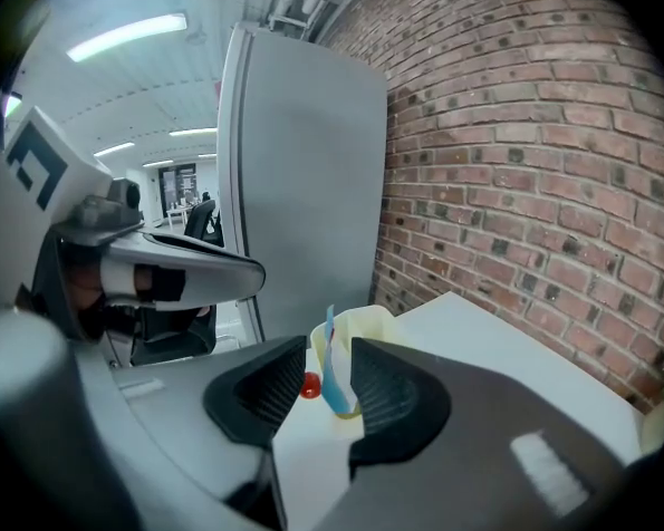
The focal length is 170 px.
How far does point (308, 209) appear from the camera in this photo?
0.477 meters

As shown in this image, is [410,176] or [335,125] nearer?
[335,125]

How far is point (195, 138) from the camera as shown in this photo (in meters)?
2.842

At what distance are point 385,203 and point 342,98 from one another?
1.395 feet

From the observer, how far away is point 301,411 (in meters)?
0.179

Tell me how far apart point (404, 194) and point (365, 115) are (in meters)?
0.310

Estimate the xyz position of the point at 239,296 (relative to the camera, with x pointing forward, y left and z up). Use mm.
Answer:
(109, 65, -22)

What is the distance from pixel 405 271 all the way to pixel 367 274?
157 mm

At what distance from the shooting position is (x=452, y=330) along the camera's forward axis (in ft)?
1.036

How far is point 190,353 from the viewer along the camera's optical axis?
1.769ft

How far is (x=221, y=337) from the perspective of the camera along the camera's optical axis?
1.091 m

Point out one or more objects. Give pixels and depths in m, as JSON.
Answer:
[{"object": "box", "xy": [372, 316], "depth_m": 0.227}]

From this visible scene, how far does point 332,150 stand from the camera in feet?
1.430

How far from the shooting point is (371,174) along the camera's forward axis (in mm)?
529

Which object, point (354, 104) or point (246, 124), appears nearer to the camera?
point (246, 124)

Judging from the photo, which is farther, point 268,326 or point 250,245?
point 268,326

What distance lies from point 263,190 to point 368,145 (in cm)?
37.5

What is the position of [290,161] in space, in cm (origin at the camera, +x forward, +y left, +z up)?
(39.8, 11.1, 27.9)
